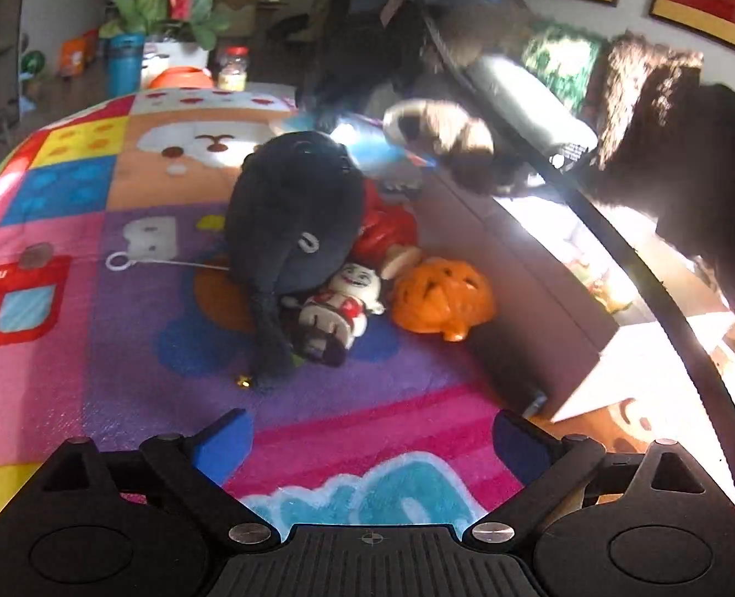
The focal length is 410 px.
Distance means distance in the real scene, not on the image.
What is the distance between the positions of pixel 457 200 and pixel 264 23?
13.270 ft

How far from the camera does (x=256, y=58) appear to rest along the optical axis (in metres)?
3.36

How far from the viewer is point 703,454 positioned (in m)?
0.20

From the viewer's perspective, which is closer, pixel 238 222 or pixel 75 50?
pixel 238 222

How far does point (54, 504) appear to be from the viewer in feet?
0.18

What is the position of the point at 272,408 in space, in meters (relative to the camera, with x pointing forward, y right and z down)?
(0.171, -0.041, 0.047)

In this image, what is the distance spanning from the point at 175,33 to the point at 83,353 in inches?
41.66

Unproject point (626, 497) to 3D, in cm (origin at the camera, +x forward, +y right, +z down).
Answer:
(6.1, 5.0, 3.8)

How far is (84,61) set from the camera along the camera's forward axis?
107.10 inches

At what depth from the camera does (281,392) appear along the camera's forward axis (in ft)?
0.59

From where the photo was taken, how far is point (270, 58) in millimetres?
3347

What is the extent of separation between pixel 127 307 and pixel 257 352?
0.261ft

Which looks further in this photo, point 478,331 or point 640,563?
point 478,331

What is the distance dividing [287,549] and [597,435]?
203 millimetres

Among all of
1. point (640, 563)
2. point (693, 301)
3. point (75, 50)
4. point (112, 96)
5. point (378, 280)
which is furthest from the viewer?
point (75, 50)

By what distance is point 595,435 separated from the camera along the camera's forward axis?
0.20 metres

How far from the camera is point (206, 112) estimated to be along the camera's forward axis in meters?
0.41

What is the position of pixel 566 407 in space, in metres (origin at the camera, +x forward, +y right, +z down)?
(0.193, 0.104, 0.056)

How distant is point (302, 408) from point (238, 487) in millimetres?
48

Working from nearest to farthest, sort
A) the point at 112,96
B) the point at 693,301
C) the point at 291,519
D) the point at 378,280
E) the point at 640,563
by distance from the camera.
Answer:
the point at 640,563 < the point at 291,519 < the point at 378,280 < the point at 693,301 < the point at 112,96

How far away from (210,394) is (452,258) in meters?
0.19

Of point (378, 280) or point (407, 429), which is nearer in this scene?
point (407, 429)

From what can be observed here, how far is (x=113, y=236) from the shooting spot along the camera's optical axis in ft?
0.77
